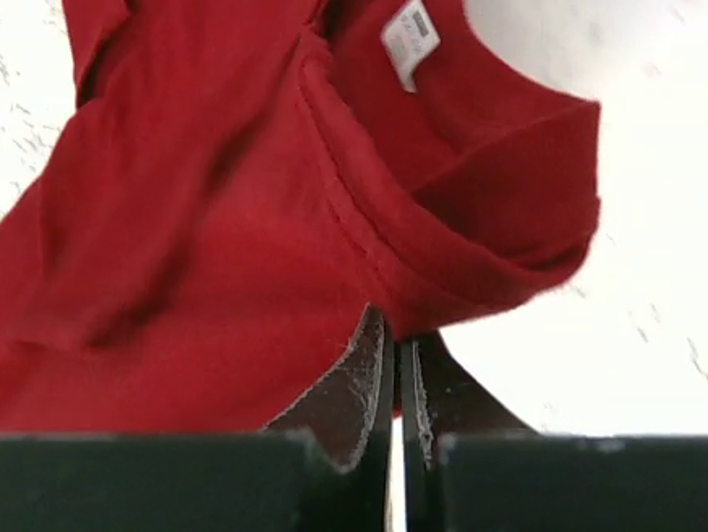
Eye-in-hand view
Who's farther from the camera here, the small white neck label seen at x=412, y=39 or pixel x=146, y=411? Pixel x=146, y=411.
Let me know the depth of pixel x=545, y=334. Approximately 31 cm.
Estimate the camera's range to pixel x=634, y=289. Approximately 29 cm.
